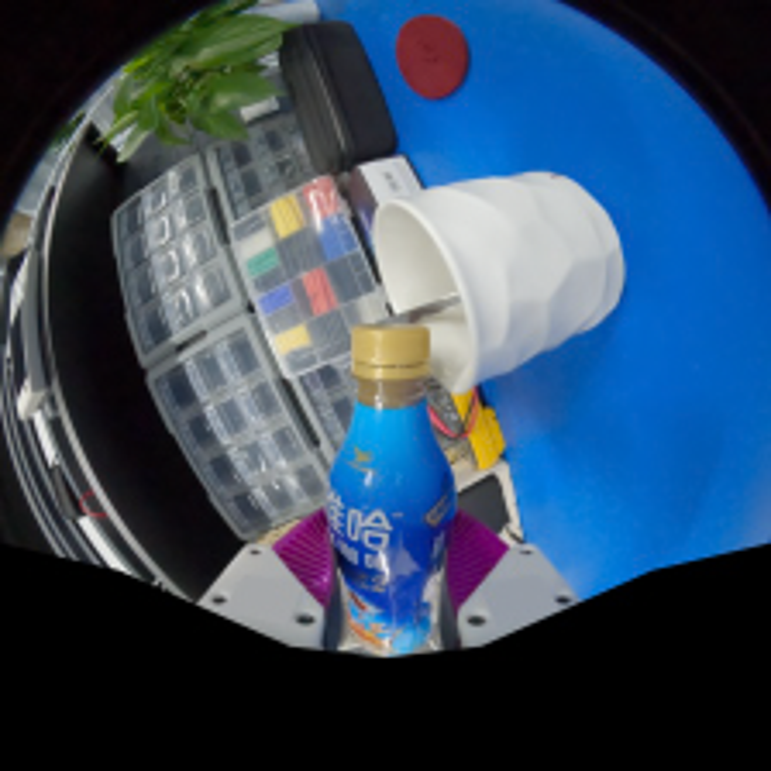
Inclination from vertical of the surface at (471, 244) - 3 degrees
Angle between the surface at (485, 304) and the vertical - 4 degrees
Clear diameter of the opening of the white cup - 7cm
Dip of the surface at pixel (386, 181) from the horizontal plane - 89 degrees
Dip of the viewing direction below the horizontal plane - 9 degrees
